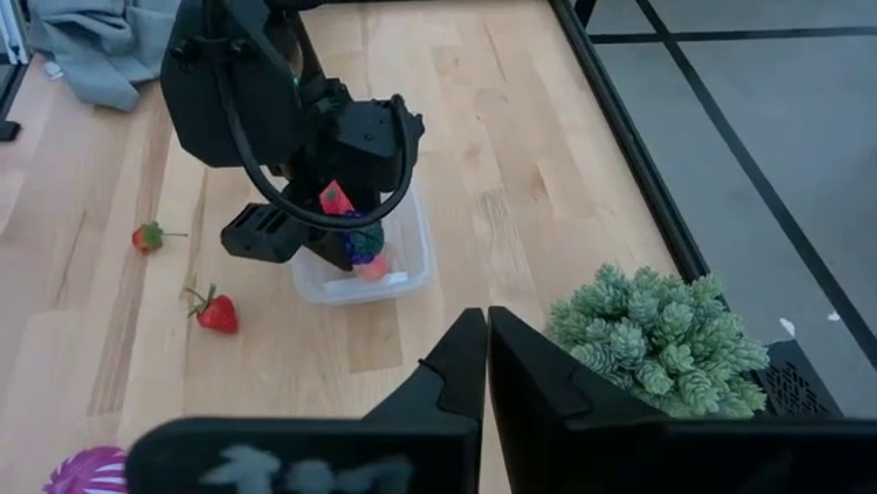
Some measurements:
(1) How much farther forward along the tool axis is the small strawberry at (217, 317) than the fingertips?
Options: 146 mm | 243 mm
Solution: 243 mm
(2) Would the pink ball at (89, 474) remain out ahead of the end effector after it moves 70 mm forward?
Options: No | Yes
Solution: Yes
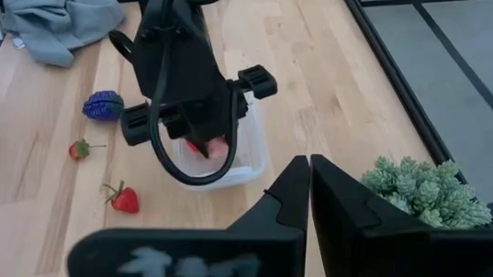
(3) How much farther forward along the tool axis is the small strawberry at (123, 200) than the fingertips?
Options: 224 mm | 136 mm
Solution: 224 mm
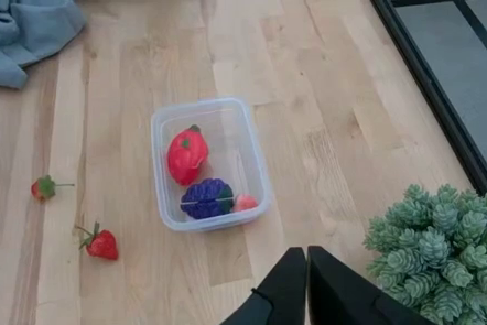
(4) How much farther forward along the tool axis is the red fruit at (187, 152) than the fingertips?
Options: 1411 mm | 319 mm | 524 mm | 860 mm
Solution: 319 mm
